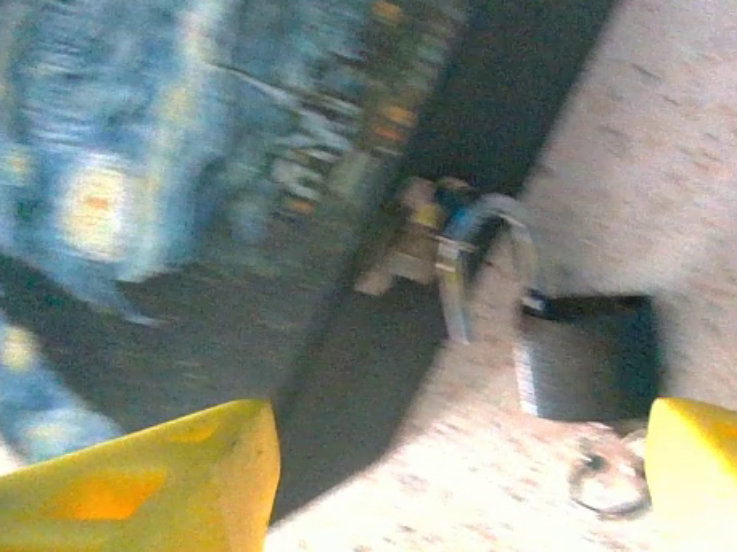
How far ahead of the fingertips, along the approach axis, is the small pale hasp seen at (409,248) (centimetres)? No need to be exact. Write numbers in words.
four centimetres
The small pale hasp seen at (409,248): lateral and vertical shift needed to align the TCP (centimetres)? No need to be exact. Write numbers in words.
left by one centimetre and up by one centimetre
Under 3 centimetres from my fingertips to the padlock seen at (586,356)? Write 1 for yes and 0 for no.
0
